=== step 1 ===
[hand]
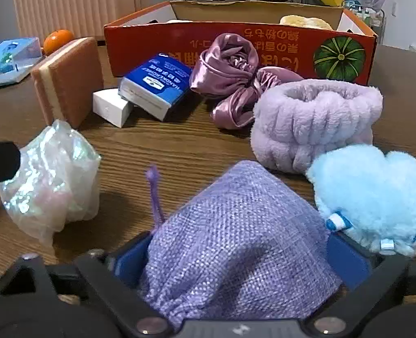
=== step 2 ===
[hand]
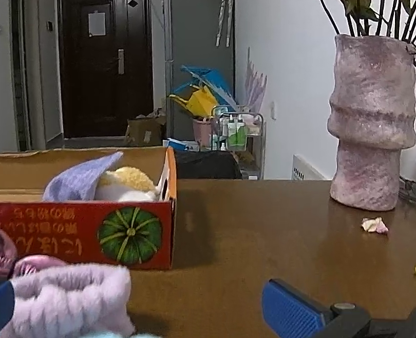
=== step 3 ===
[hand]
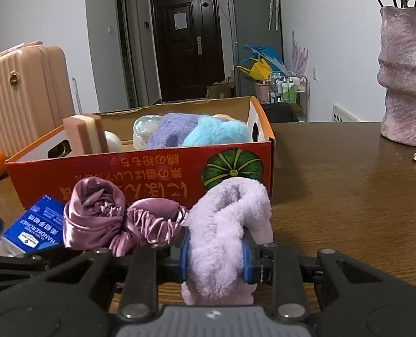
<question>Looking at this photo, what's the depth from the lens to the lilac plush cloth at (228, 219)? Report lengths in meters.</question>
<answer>about 0.134 metres</answer>
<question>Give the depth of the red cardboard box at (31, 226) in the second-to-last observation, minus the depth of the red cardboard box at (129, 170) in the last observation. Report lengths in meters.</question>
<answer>0.065 metres</answer>
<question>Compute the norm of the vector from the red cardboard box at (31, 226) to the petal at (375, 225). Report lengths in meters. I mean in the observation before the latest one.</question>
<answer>about 0.391 metres</answer>
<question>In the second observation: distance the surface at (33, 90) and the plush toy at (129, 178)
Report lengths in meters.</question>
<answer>about 3.757 metres</answer>
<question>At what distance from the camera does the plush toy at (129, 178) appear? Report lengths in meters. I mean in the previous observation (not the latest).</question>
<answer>about 0.460 metres</answer>
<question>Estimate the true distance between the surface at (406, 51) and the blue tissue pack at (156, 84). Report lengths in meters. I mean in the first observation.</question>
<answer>about 0.511 metres</answer>
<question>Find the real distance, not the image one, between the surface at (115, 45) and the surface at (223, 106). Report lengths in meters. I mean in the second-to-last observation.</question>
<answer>about 2.760 metres</answer>
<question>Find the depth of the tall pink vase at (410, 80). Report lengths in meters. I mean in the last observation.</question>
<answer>about 0.313 metres</answer>
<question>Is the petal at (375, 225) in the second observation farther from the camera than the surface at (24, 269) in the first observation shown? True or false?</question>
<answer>true</answer>
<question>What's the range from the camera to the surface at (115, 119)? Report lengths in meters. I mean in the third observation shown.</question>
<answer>about 0.468 metres</answer>
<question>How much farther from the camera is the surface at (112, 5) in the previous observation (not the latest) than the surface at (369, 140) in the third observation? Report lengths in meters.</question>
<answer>4.002 metres</answer>
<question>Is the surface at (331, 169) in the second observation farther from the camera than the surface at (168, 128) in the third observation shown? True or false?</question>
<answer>true</answer>
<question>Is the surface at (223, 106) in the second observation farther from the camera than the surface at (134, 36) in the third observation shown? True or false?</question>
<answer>false</answer>
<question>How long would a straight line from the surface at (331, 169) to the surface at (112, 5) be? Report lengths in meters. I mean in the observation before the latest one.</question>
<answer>about 4.115 metres</answer>
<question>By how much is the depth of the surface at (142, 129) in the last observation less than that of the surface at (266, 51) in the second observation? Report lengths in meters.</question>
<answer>1.590 metres</answer>
